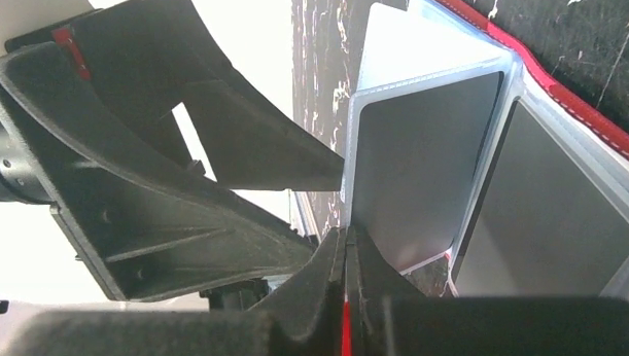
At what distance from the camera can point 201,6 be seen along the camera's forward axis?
0.620 meters

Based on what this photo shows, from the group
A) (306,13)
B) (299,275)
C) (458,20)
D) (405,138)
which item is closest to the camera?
(299,275)

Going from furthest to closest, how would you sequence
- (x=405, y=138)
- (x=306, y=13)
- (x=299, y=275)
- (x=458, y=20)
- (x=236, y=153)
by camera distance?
(x=306, y=13) → (x=236, y=153) → (x=458, y=20) → (x=405, y=138) → (x=299, y=275)

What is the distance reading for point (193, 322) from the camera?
34mm

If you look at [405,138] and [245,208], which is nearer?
[405,138]

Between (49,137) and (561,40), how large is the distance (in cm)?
15.9

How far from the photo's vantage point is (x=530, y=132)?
12.0 centimetres

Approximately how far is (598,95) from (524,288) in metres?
0.064

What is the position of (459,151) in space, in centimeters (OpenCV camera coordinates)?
(4.9, -0.9, 14.5)

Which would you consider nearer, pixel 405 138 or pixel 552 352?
pixel 552 352

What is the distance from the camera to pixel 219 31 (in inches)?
25.34

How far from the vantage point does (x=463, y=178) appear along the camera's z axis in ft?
0.511

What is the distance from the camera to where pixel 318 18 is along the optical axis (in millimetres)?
419

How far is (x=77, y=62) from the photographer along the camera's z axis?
0.550ft

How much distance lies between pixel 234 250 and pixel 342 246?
65 mm

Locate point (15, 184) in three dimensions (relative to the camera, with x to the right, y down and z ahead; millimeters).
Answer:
(-125, 3, 197)

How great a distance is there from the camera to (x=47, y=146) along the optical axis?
0.151 m

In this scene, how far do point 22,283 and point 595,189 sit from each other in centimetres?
95.1

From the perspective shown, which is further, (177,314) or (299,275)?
(299,275)

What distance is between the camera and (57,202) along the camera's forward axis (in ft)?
0.525

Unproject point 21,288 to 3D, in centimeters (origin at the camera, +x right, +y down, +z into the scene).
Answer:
(-51.9, 19.7, 83.5)

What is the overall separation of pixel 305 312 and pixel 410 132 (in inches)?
2.87

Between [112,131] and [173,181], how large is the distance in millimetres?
25
